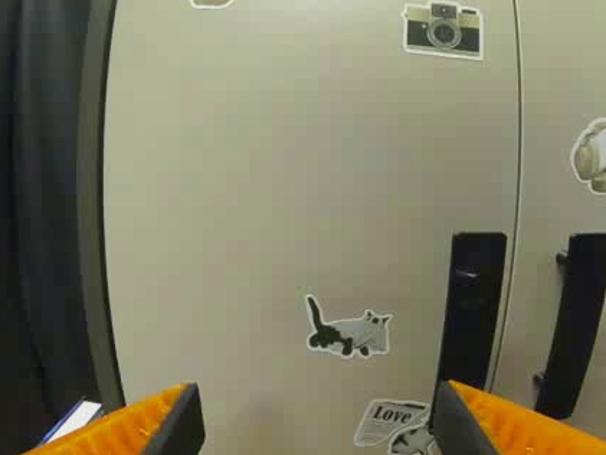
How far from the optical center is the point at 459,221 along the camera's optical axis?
0.813ft

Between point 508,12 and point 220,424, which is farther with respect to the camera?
point 220,424

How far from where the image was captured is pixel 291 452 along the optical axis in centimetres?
28.3

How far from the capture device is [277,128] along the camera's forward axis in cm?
24.2

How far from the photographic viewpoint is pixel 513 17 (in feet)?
0.749

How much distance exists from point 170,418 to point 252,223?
0.143 m

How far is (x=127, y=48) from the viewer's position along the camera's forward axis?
23.5cm

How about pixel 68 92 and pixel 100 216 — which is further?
pixel 68 92

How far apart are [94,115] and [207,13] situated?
94 millimetres

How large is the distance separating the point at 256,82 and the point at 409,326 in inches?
7.09

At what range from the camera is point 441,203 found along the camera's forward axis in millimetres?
247

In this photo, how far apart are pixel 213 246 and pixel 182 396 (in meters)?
0.124

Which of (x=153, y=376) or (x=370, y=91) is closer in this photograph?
(x=370, y=91)

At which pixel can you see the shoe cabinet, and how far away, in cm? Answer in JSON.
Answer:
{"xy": [318, 169], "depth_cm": 24.5}

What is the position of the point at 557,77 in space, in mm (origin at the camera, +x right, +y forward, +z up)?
(153, 232, 100)

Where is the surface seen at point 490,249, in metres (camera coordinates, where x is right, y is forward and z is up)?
(0.093, 0.217, -0.014)

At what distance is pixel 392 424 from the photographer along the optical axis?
27.7cm

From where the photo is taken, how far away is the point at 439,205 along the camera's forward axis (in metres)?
0.247
